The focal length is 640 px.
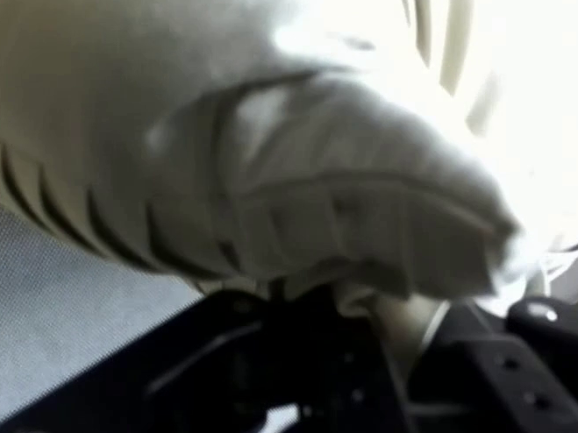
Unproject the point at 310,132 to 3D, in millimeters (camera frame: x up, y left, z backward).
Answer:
(12, -3, -95)

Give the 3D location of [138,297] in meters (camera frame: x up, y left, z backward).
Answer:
(-0.038, 0.071, -0.296)

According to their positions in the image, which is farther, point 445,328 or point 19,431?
point 445,328

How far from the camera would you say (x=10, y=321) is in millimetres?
255

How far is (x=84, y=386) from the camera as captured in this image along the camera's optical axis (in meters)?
0.095

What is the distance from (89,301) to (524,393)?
0.724 ft

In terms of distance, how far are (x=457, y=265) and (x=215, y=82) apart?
0.143 ft

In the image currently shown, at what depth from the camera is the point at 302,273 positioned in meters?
0.111

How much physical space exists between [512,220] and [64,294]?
223 mm

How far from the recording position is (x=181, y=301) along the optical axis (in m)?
0.315

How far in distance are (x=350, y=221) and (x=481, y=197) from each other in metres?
0.019

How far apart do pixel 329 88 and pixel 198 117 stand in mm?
20

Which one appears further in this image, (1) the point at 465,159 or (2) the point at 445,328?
(2) the point at 445,328

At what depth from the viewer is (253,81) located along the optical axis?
0.314 feet

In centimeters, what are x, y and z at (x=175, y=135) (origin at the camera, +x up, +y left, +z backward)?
(1.3, 1.8, -10.0)

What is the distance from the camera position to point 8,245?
244 millimetres

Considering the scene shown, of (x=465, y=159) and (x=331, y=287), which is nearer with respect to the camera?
(x=465, y=159)

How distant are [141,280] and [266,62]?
216mm

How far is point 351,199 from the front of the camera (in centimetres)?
9.5

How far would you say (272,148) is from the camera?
0.319 feet

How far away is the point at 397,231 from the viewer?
9.4cm
